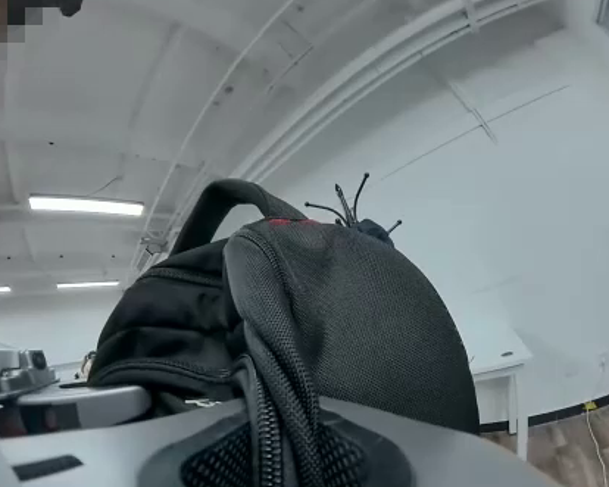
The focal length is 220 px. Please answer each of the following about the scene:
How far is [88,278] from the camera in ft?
10.873

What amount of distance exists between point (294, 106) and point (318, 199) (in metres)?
1.130

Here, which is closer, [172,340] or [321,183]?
[172,340]

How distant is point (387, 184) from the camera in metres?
1.811

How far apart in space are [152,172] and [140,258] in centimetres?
161.2

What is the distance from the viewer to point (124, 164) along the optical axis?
2278 millimetres

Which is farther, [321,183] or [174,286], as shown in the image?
[321,183]

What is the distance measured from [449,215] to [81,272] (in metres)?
5.793

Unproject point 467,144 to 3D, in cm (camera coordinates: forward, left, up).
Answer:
(143.5, -117.5, 76.2)

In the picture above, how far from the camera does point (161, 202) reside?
10.162ft

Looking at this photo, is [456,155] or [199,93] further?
[199,93]

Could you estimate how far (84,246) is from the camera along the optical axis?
2.940m

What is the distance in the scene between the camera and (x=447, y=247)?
1472 millimetres

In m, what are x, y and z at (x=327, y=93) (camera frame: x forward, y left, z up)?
(1.569, -0.178, 1.122)

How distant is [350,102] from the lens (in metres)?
1.688

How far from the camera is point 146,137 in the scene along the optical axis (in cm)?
216.9

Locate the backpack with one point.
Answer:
(361, 318)

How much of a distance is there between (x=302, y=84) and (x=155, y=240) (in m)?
3.058
